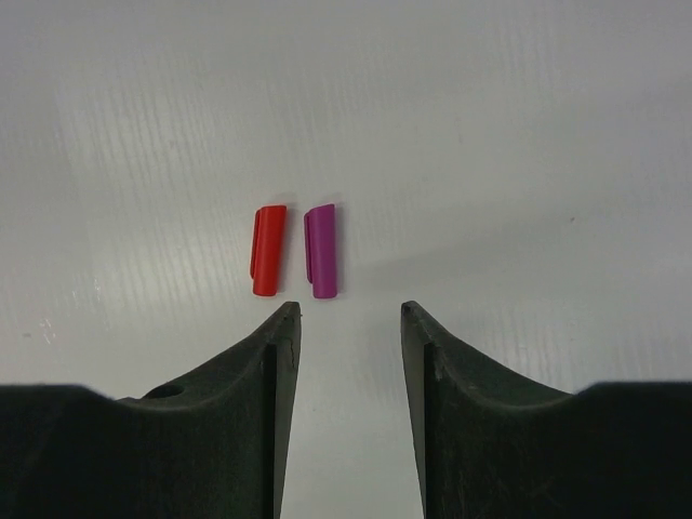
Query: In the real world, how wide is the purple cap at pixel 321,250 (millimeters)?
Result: 14 mm.
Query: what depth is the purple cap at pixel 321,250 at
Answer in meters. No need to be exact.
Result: 0.19 m.
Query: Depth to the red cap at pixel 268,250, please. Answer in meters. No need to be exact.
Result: 0.19 m.
